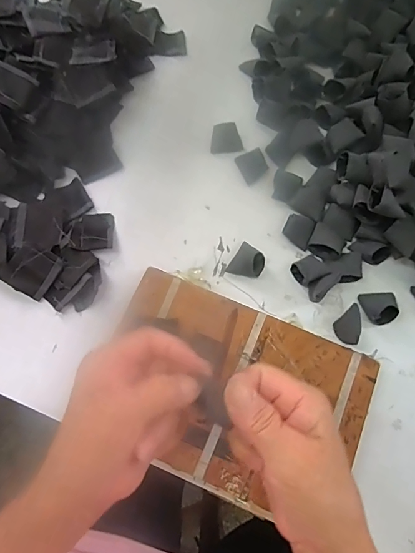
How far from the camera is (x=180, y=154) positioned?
527 millimetres

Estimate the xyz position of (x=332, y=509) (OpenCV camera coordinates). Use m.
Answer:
(0.066, 0.122, 0.205)

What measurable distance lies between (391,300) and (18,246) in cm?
41.2

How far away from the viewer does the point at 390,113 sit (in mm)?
495

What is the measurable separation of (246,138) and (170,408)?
406mm

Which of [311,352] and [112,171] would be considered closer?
[311,352]

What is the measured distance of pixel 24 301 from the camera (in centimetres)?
44.8

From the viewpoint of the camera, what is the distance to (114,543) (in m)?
0.39

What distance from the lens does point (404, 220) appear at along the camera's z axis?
0.43m

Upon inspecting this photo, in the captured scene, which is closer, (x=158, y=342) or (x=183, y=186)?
(x=158, y=342)

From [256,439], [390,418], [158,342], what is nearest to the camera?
[256,439]

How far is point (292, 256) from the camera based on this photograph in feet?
1.56

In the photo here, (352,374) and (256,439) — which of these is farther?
(352,374)

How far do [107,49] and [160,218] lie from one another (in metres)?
0.21

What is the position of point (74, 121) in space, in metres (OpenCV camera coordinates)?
(-0.164, -0.191, 0.497)

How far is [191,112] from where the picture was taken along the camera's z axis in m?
0.55

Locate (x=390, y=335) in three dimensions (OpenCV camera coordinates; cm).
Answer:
(20.7, 6.7, 44.3)

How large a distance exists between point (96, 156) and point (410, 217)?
0.38 m

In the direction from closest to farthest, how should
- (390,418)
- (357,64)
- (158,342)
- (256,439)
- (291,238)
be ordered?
(256,439) → (158,342) → (390,418) → (291,238) → (357,64)

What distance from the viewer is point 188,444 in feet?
1.29

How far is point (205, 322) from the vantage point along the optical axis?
43.1 cm

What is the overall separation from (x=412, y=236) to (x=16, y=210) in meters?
0.45

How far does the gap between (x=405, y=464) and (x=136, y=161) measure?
18.27 inches
